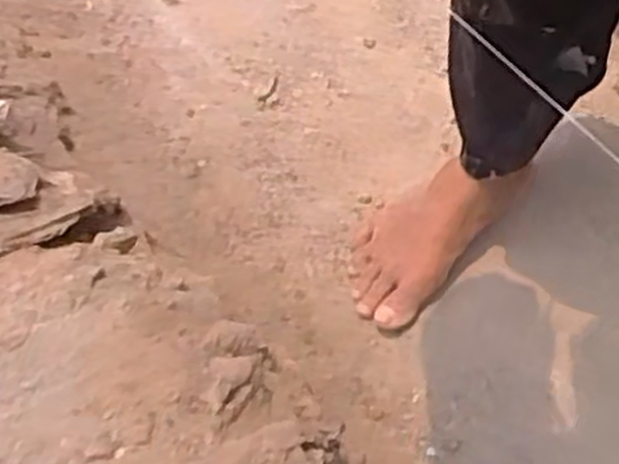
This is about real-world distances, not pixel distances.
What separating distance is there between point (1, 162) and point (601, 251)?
49.3cm

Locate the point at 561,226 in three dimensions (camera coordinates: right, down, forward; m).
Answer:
(0.233, -0.004, 0.821)

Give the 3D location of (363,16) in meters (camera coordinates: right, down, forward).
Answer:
(0.059, -0.232, 0.973)

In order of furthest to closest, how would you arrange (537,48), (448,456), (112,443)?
(448,456) > (537,48) > (112,443)

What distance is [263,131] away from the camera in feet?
2.959

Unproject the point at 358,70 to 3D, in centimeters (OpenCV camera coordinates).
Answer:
(5.2, -16.6, 93.7)

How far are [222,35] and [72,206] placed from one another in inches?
13.21

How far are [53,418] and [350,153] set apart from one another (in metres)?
0.399

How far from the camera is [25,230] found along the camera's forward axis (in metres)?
0.672

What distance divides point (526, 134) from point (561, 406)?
22.4cm

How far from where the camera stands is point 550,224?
824mm

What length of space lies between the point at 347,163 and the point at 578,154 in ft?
0.735

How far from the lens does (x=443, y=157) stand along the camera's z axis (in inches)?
34.29

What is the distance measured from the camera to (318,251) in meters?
0.832

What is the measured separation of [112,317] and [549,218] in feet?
1.321

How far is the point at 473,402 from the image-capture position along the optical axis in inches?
29.25

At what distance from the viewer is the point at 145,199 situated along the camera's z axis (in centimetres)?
85.1

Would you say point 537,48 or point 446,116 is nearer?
point 537,48

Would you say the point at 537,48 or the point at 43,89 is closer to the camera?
the point at 537,48

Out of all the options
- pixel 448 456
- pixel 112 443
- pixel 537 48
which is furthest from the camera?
pixel 448 456

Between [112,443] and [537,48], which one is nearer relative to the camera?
[112,443]

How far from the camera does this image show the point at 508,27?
616 mm

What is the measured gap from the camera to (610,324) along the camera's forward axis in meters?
0.766
